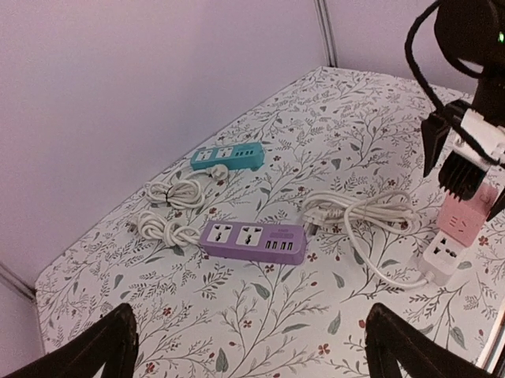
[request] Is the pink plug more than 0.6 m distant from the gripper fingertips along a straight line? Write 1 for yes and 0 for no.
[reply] 0
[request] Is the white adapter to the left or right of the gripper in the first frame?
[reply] right
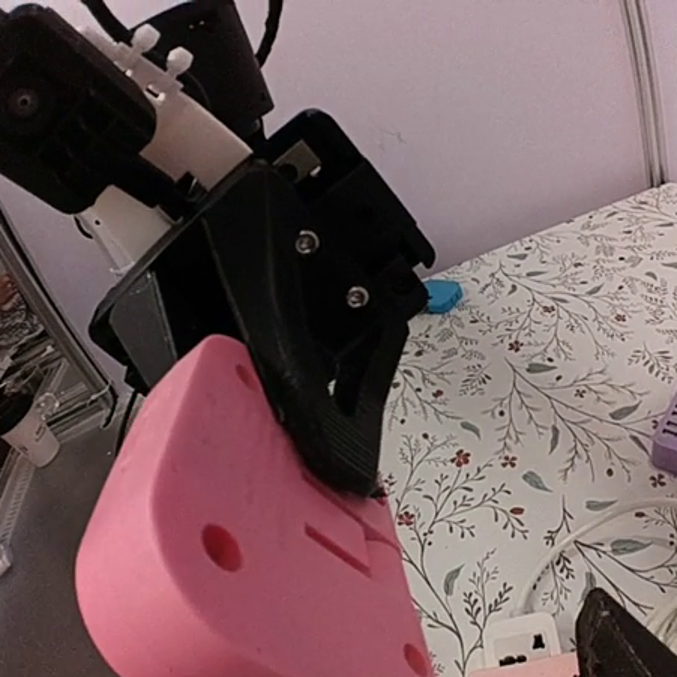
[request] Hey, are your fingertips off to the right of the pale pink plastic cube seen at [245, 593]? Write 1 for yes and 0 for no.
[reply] 1
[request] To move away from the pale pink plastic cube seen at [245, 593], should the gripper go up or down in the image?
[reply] down
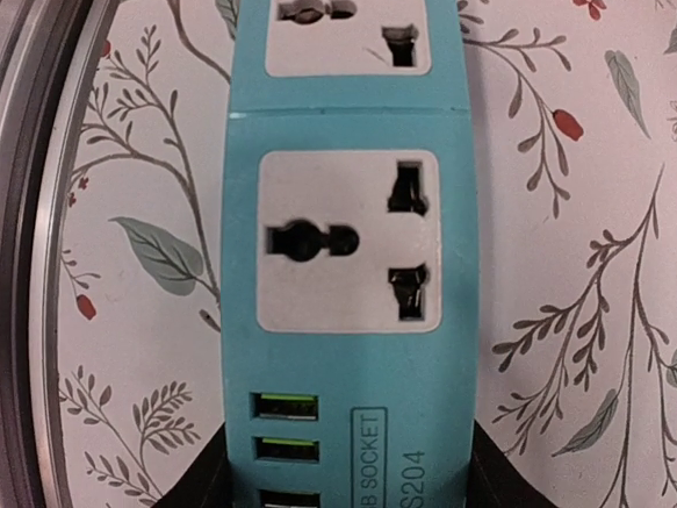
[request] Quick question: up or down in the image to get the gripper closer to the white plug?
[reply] up
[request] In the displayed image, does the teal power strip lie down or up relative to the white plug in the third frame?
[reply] down
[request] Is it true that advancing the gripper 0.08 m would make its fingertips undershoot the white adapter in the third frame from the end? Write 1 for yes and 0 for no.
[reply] 1
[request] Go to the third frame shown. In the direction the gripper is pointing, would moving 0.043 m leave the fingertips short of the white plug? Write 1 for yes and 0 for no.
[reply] 0
